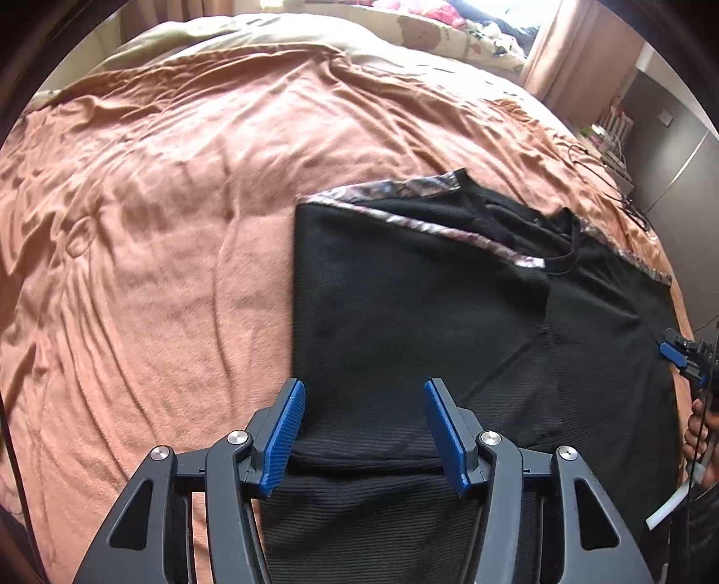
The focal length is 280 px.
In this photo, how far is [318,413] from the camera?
16.1cm

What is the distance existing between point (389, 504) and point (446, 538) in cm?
5.1

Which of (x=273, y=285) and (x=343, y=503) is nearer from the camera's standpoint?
(x=343, y=503)

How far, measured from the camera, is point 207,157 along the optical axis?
23.6 cm

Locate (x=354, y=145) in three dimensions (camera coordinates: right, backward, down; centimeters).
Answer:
(-0.7, -28.4, -19.5)

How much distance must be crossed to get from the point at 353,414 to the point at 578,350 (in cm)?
24.1

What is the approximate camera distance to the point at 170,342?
0.176m

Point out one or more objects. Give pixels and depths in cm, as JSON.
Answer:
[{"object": "neckline", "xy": [571, 252], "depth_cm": 27.5}]

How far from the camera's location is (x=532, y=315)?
227 millimetres

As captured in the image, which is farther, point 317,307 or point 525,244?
point 525,244

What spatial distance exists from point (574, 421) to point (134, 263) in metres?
0.437

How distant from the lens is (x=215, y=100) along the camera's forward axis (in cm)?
30.5

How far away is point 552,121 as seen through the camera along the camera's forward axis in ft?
1.971

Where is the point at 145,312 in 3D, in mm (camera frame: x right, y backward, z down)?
(-180, -179, 2)

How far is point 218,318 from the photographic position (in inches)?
7.47

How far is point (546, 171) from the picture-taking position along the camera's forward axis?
334 millimetres

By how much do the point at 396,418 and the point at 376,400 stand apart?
1.8cm

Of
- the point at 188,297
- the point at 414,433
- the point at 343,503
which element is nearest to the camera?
the point at 343,503
